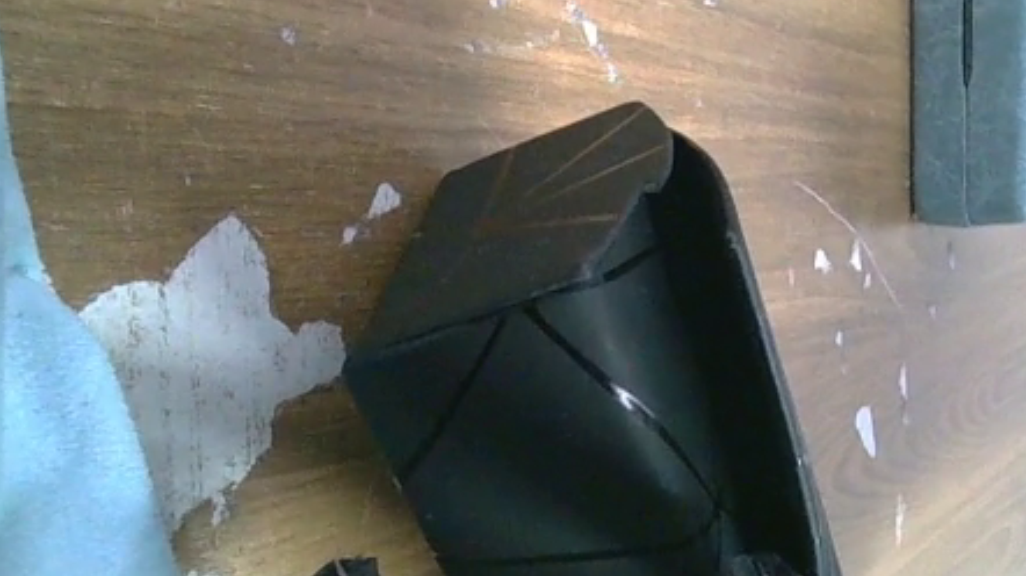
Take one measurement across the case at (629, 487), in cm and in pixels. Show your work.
Real span ≈ 4.6 cm
Edges: (436, 561), (796, 424)
Span in pixels = √((796 - 436)² + (561 - 424)²) = 385 px
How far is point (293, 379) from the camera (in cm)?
11.0
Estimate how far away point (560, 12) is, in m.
0.147
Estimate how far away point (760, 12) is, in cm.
20.1
